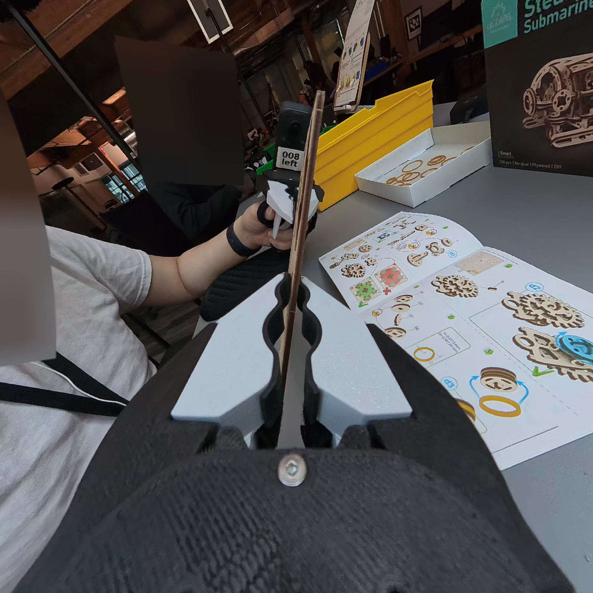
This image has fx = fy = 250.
Estimate how far from the lens the spot at pixel (182, 341) is.
[1] 129.1 cm [2] 64.0 cm
-> 2
Between the spot at pixel (365, 197) and the spot at pixel (548, 87), which is at greater depth?
[1] the spot at pixel (365, 197) [2] the spot at pixel (548, 87)
-> 1
I want to know how far the spot at pixel (120, 408) is from the camera.
[1] 29.1 cm [2] 63.0 cm
-> 1
Given the spot at pixel (460, 132) and the spot at pixel (286, 11), return the one closer to the camera.
[1] the spot at pixel (286, 11) [2] the spot at pixel (460, 132)
-> 2
